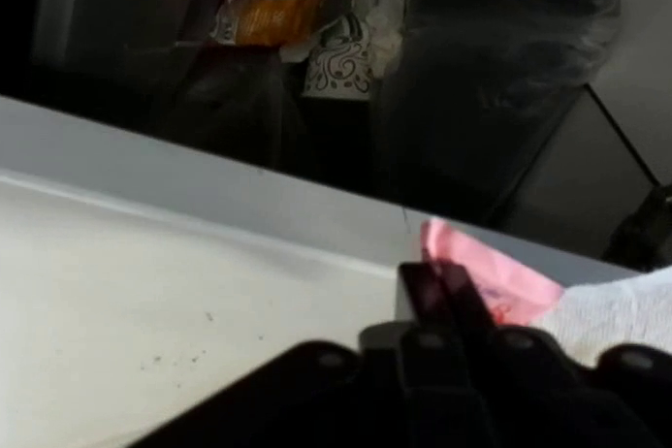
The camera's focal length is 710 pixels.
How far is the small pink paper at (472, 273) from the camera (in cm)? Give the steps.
Physical span ≈ 3.6 cm
Opposite edges: (422, 245), (545, 313)
Span in pixels = sqrt((545 - 422)^2 + (313 - 245)^2) = 141 px
Depth = focal length * physical span / span in pixels = 710 * 3.6 / 141 = 18.1 cm
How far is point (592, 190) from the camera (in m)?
0.515
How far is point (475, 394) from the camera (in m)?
0.104
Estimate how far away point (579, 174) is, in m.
0.530
